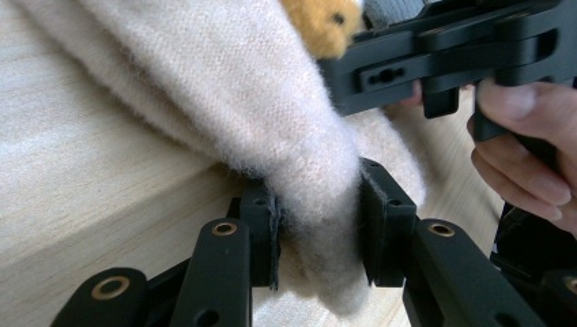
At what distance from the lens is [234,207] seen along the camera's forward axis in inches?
3.63

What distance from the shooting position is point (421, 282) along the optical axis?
0.225 feet

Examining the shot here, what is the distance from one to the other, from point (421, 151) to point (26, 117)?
0.641 ft

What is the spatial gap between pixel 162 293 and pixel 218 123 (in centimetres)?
4.1

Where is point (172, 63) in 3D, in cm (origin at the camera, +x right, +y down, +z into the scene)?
(-2.8, -2.4, 7.0)

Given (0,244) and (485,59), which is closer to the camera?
(0,244)

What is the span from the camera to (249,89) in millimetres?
76

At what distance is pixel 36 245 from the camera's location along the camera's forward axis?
71mm

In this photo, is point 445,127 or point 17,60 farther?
point 445,127

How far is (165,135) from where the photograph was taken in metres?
0.095

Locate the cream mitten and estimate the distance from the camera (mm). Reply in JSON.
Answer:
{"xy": [259, 116], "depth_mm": 78}

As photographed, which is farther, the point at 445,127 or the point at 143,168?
the point at 445,127

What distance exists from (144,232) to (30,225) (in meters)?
0.026

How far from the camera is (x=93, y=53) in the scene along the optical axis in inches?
3.45

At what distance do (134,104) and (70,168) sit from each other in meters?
0.025

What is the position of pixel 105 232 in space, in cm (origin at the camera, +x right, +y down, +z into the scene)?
(-5.0, 1.9, 8.0)

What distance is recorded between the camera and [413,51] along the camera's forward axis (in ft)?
0.288

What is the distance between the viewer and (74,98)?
0.277 ft
